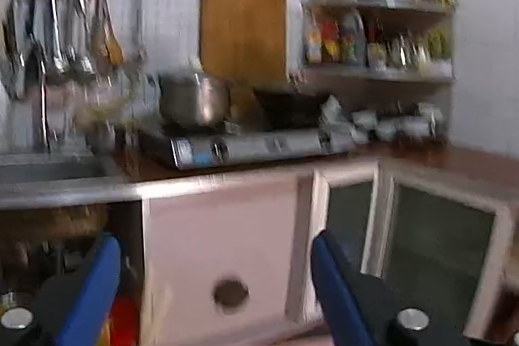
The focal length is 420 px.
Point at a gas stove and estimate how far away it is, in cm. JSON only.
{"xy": [231, 146], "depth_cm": 124.1}
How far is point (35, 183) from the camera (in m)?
1.031
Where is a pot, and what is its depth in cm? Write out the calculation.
Pixel: (194, 98)
Opposite edges: (159, 99), (229, 99)
Span in pixels = 229 - 159 = 70 px
Actual span ~ 22.4 cm
Depth = focal length * actual span / span in pixels = 420 * 22.4 / 70 = 134.4 cm
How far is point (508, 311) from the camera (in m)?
1.061
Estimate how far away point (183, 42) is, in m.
1.653
